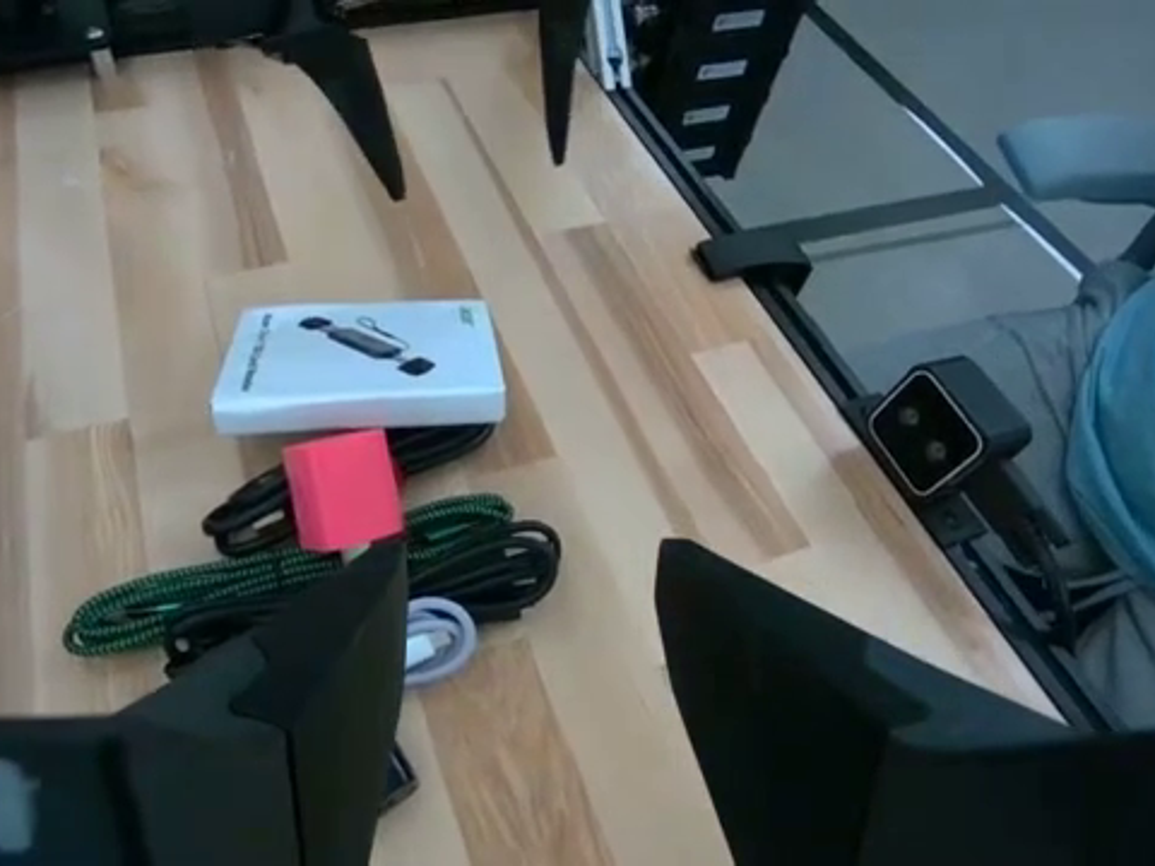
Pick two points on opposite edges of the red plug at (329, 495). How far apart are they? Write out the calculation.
Physical size ≈ 4.0 cm
Opposite edges: (291, 502), (397, 483)
Size in pixels = √((397 − 291)² + (502 − 483)²) = 108 px
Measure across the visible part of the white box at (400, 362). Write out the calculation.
Physical size ≈ 11.5 cm
Opposite edges: (222, 372), (499, 358)
Size in pixels = √((499 − 222)² + (372 − 358)²) = 277 px
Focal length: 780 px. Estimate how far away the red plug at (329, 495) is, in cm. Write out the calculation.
Depth = focal length × physical size / size in pixels = 780 × 4.0 / 108 = 28.9 cm
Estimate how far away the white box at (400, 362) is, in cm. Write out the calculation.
Depth = focal length × physical size / size in pixels = 780 × 11.5 / 277 = 32.4 cm
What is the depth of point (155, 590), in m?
0.286
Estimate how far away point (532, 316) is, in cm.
39.8
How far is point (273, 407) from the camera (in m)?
0.306
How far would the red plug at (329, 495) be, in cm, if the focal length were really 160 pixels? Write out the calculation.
Depth = focal length × physical size / size in pixels = 160 × 4.0 / 108 = 5.9 cm
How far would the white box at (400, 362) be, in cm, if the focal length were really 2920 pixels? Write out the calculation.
Depth = focal length × physical size / size in pixels = 2920 × 11.5 / 277 = 121.2 cm
